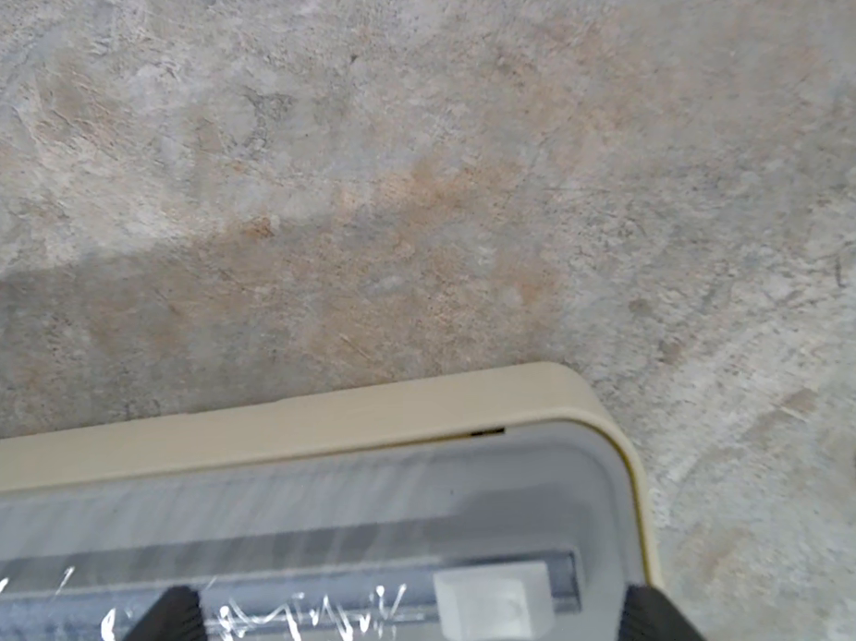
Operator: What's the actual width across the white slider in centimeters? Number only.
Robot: 1.3
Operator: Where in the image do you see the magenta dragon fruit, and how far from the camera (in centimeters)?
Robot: Not in the image
